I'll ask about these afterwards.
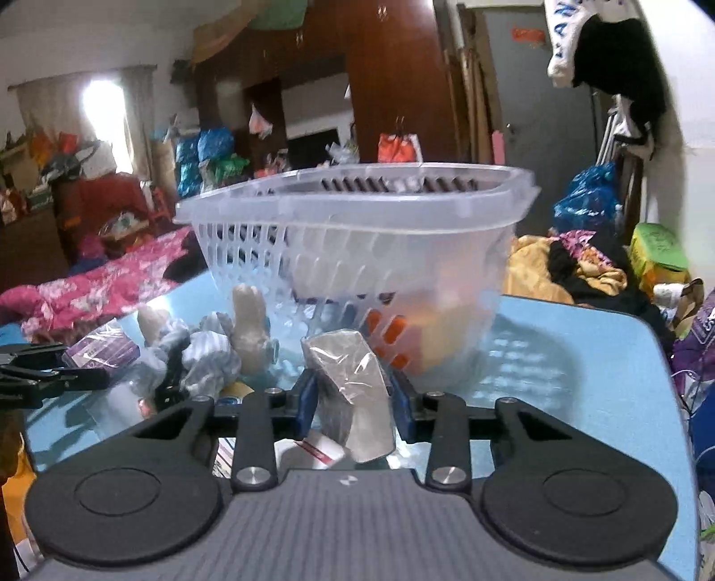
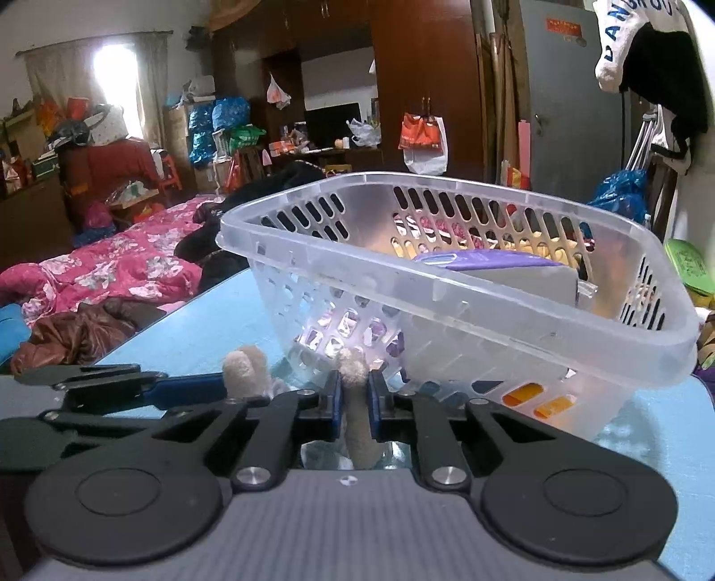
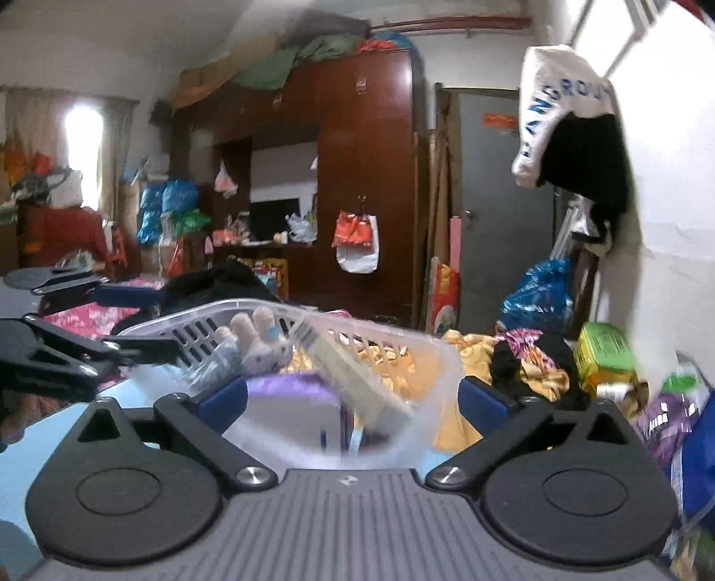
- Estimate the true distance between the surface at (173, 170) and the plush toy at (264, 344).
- roughly 3.75m
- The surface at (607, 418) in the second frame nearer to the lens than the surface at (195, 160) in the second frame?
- yes
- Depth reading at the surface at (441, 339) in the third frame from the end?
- roughly 0.19m
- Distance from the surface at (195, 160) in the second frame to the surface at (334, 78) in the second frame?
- roughly 1.58m
